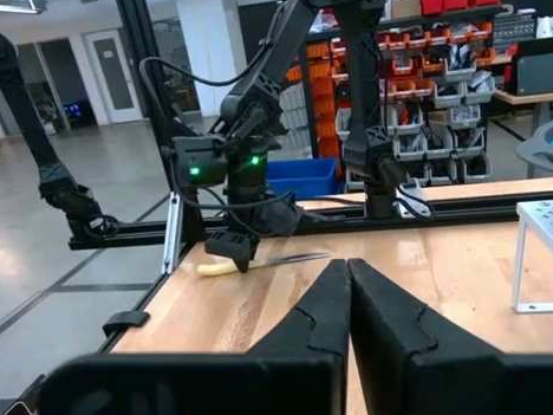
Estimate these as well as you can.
[INFO] point (251, 317) z distance from camera (centimeters): 51
[INFO] Distance (point (453, 146), point (251, 317)) (centimeters): 195
[INFO] point (79, 64) depth value (centimeters): 505
[INFO] point (535, 224) to point (271, 265) dist (centimeters): 39
[INFO] point (453, 146) z distance from camera (centimeters): 208
[INFO] point (550, 77) range from camera (centimeters): 182
[INFO] nearer of point (271, 265) and point (535, 224): point (535, 224)
[INFO] lens-to-point (474, 135) distance (centimeters): 205
